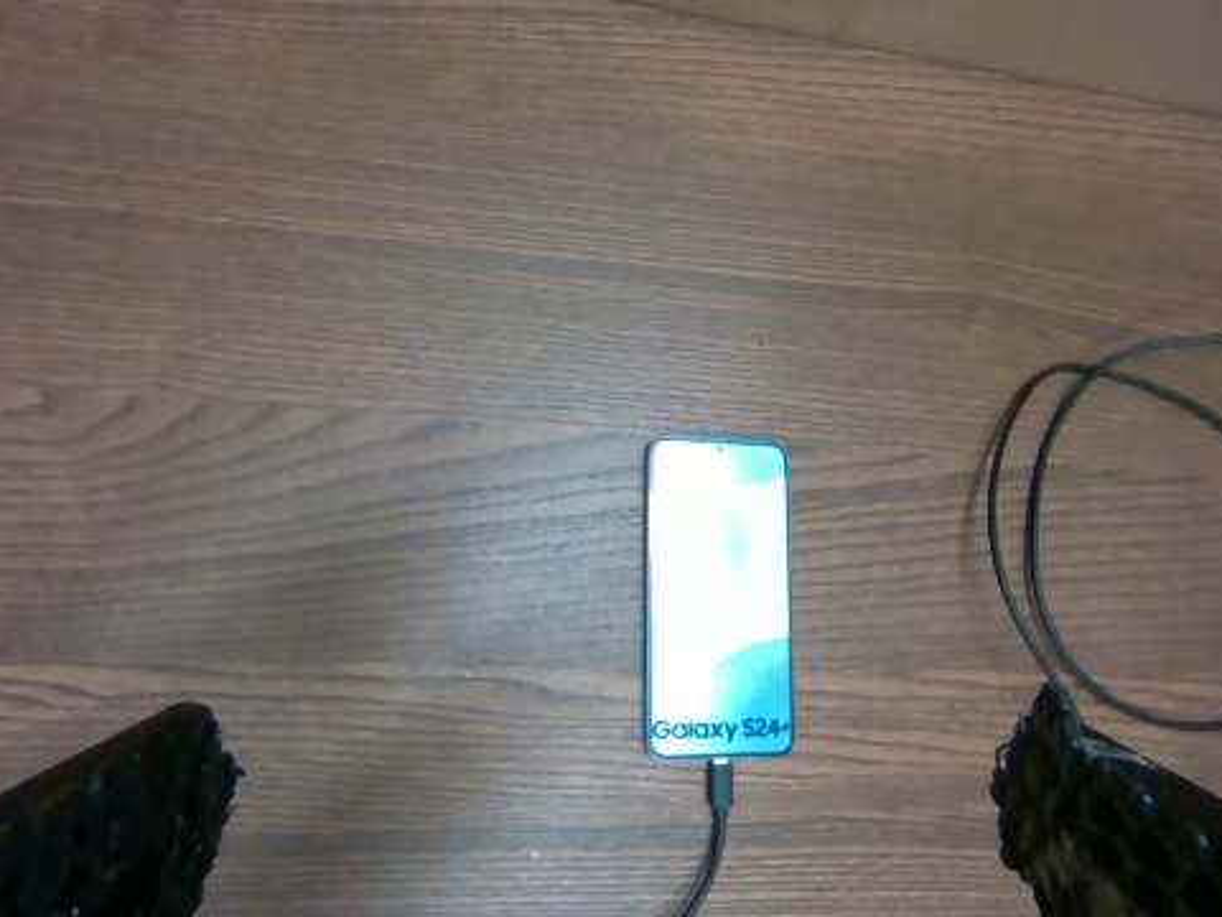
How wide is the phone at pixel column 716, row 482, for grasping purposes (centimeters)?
I'd estimate 7.4 cm.

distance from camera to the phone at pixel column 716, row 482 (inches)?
Looks like 16.7 in.

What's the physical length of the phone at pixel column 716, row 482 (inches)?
My estimate is 6.1 in.

